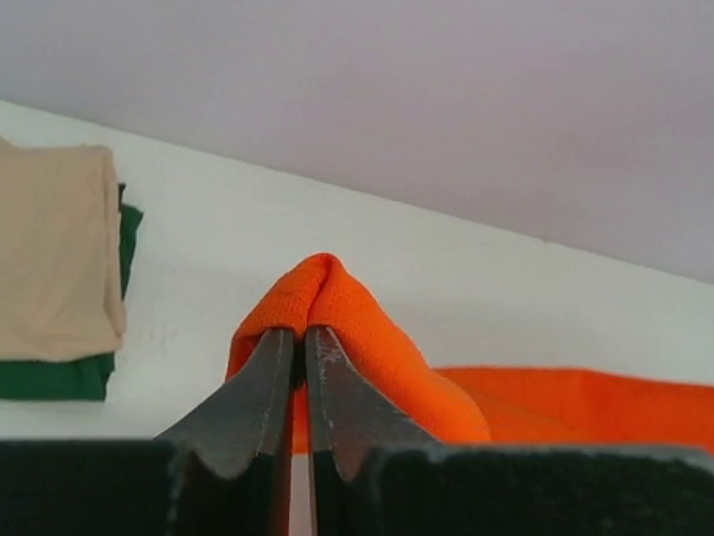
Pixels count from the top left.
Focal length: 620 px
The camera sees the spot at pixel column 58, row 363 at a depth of 510 mm.
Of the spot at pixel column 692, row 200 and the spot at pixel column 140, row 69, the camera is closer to the spot at pixel column 140, row 69.
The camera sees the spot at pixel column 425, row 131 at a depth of 644 mm.
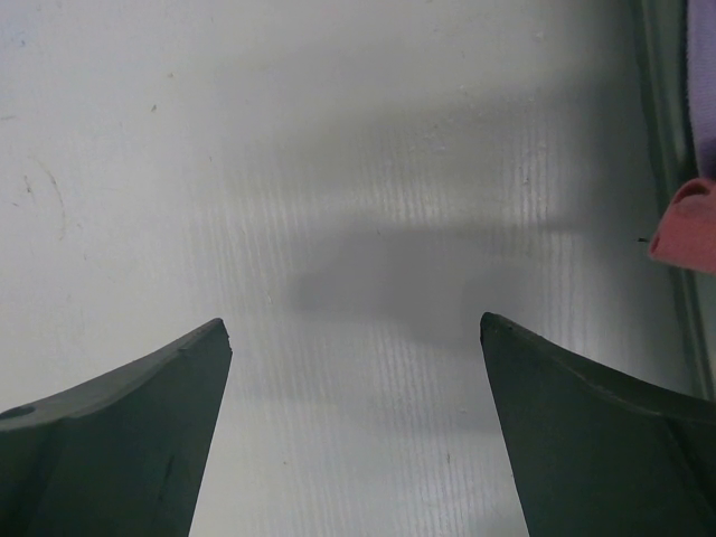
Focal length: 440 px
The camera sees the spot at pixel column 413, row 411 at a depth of 194 mm.
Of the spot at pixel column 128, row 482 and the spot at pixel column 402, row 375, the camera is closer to the spot at pixel column 128, row 482.
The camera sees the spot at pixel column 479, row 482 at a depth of 192 mm.
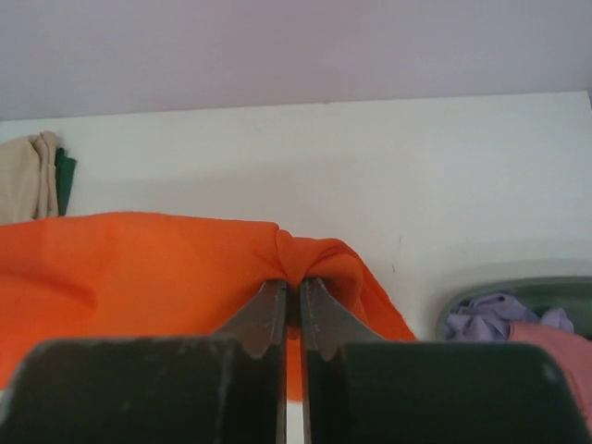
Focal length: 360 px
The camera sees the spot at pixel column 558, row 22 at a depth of 464 mm.
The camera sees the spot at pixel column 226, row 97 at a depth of 658 mm.
